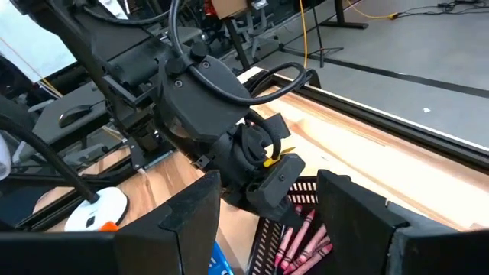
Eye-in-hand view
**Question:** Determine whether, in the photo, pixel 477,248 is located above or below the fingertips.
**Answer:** Pixel 477,248 appears below the fingertips in the photo.

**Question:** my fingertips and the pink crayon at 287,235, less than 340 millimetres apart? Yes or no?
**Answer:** Yes

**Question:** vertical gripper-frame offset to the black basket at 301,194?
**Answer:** Offset is 149 millimetres down.

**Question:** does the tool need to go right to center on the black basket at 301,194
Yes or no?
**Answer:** Yes

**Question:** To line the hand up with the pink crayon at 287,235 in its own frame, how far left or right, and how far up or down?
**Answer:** Go 42 millimetres right and 189 millimetres down.

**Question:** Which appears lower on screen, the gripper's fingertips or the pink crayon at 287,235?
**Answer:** In the photo, the pink crayon at 287,235 appears lower than the gripper's fingertips.

